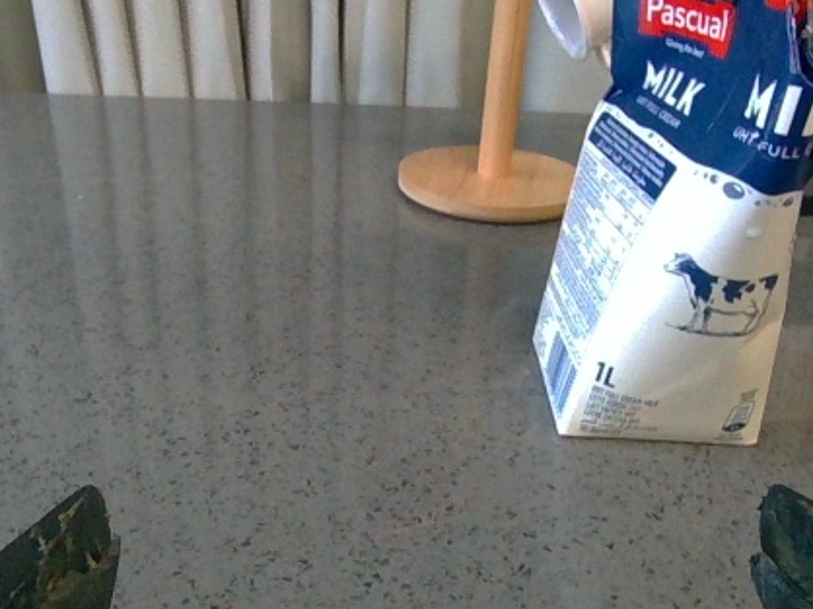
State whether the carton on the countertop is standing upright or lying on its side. Standing upright.
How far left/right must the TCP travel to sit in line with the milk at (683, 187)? Right by 9.1 centimetres
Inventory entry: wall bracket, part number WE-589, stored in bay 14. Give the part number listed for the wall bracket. The part number for the wall bracket is WE-589.
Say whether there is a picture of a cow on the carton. Yes, a black-and-white cow is drawn on the carton.
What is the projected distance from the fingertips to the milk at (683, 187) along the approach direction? About 14.7 centimetres
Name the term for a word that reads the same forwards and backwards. A word that reads the same forwards and backwards is called a palindrome.
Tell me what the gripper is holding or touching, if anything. The gripper isn't holding anything; its jaws are open and empty.
